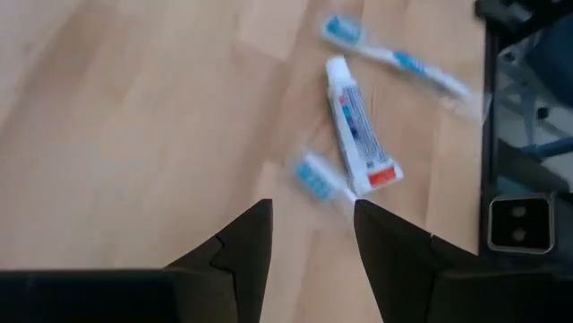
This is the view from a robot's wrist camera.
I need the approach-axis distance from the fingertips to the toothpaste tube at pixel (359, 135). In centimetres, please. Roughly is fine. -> 12
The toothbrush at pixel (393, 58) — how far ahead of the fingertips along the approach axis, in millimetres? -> 178
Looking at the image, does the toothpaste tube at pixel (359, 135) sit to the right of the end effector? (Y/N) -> Y
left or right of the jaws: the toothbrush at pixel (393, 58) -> right
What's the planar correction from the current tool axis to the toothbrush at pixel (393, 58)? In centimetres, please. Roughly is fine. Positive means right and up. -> [8, 6]
